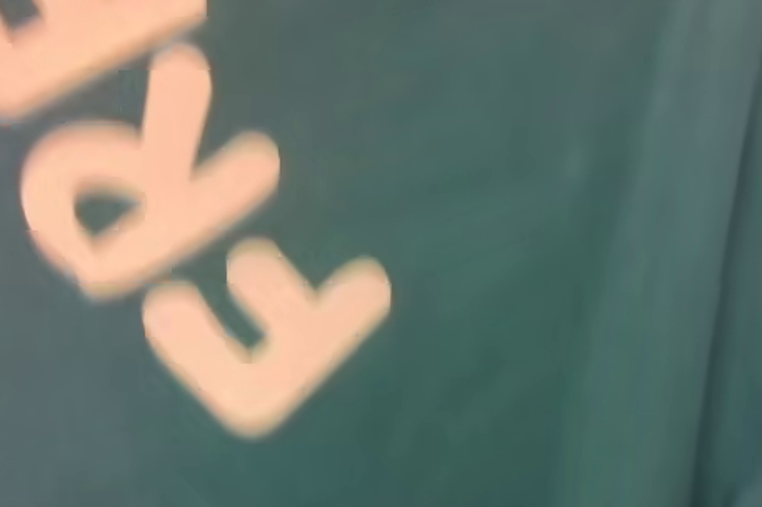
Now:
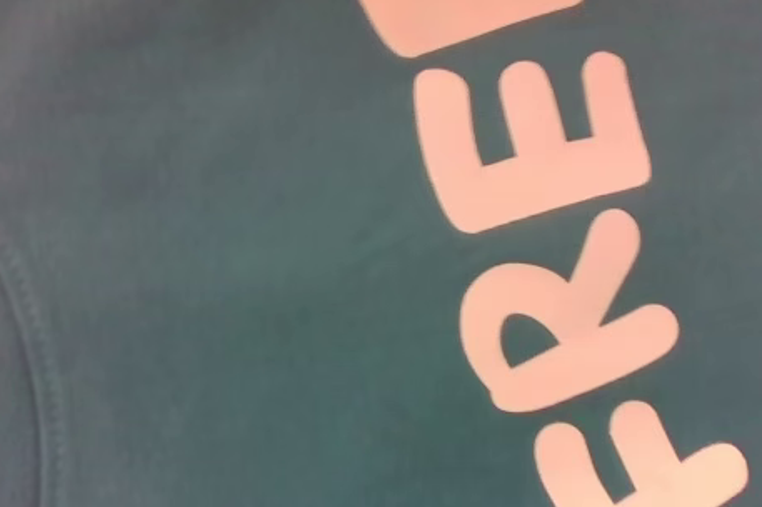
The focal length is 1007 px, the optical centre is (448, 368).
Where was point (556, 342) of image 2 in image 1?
[142, 206]
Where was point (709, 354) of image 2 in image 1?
[322, 175]
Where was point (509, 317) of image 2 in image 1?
[80, 193]
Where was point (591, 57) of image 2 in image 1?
out of view
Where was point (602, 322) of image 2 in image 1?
[192, 175]
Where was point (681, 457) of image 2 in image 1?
[315, 283]
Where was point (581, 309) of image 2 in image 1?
[162, 169]
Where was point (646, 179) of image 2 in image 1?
[203, 6]
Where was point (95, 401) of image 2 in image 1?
out of view
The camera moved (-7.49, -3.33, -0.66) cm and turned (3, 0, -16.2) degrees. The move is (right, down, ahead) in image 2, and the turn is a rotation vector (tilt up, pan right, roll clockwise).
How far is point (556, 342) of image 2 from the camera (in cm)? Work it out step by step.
Match in image 1: (142, 206)
Lens distortion: small
With the camera's turn undone = (142, 206) rotated by (-3, 0, 16.2) degrees = (194, 181)
Shift in x = 194 − 556 = -362 px
Pixels from centre = 194 − 448 = -254 px
Depth = (focal length × move right − pixels from centre × move ahead) ÷ shift = (1007 × (-7.49) − (-254) × (-0.66)) ÷ (-362) = (-7542.43 − 167.64) ÷ (-362) = -7710.07 ÷ (-362) = 21.3 cm
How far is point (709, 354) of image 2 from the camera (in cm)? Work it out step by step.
Match in image 1: (322, 175)
Lens distortion: small
With the camera's turn undone = (322, 175) rotated by (-3, 0, 16.2) degrees = (374, 201)
Shift in x = 374 − 709 = -335 px
Pixels from centre = 374 − 448 = -74 px
Depth = (focal length × move right − pixels from centre × move ahead) ÷ shift = (1007 × (-7.49) − (-74) × (-0.66)) ÷ (-335) = (-7542.43 − 48.84) ÷ (-335) = -7591.27 ÷ (-335) = 22.7 cm
